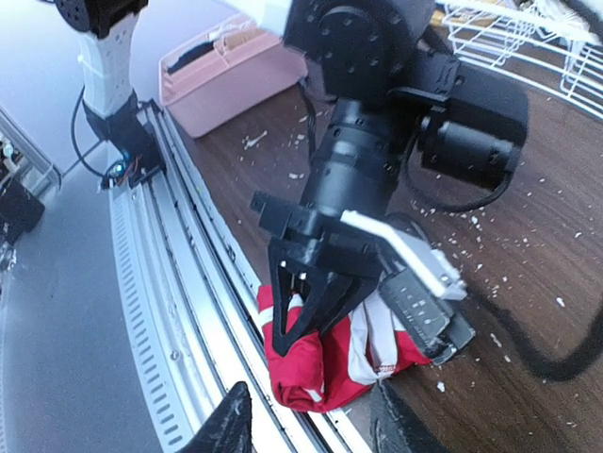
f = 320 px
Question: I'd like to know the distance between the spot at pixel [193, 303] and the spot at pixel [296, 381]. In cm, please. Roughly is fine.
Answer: roughly 16 centimeters

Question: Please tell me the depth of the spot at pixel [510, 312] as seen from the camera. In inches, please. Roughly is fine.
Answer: Depth: 8 inches.

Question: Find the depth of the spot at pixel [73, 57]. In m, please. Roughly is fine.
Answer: Roughly 0.49 meters from the viewpoint.

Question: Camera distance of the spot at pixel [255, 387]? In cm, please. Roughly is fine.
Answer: Roughly 23 centimeters.

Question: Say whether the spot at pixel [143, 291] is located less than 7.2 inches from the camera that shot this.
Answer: No

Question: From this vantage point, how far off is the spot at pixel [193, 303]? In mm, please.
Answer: 299 millimeters.

